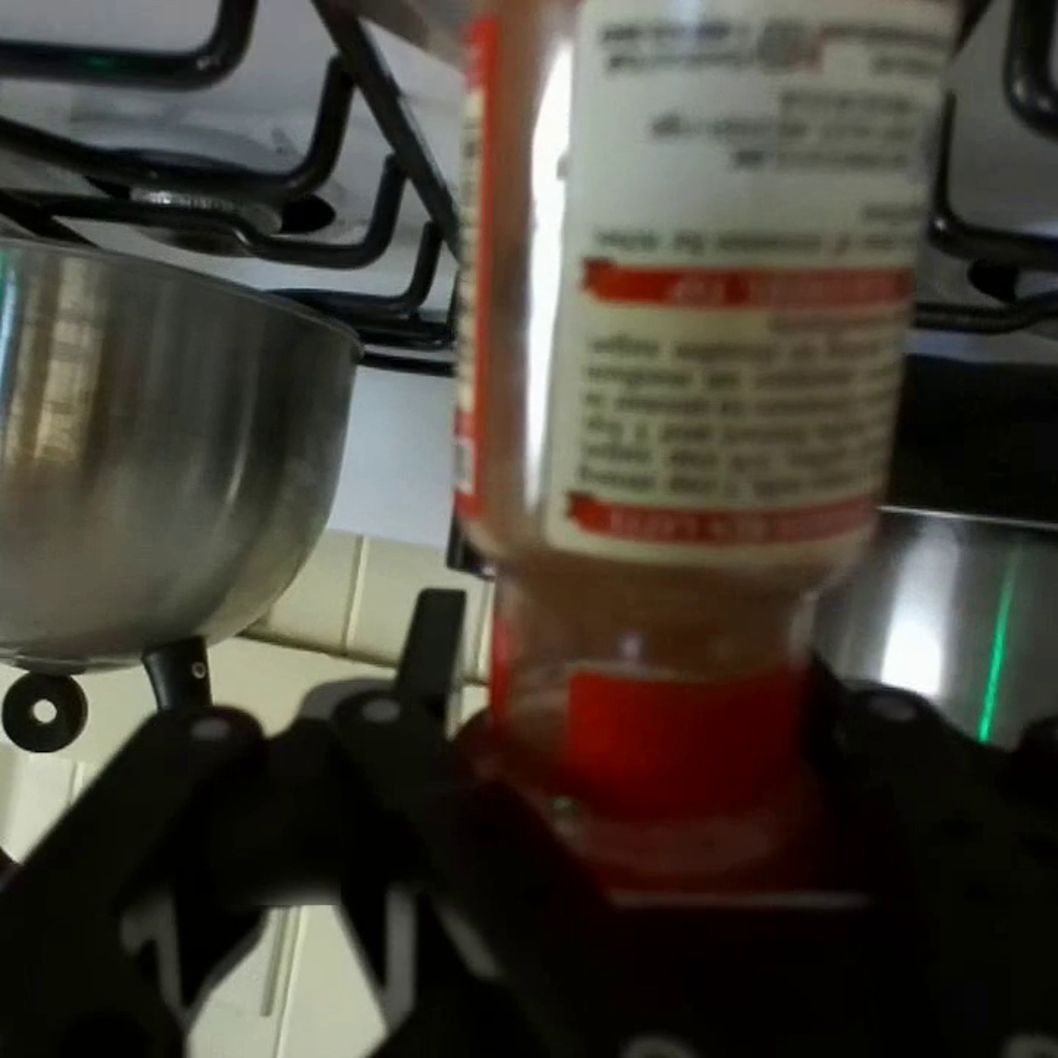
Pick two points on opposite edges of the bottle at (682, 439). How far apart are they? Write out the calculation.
Real size: about 4.3 cm
Opposite edges: (455, 431), (890, 448)
Apparent size = sqrt((890 - 455)^2 + (448 - 431)^2) = 435 px
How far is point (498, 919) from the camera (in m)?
0.09
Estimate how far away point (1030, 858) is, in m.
0.09
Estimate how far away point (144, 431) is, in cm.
33.7
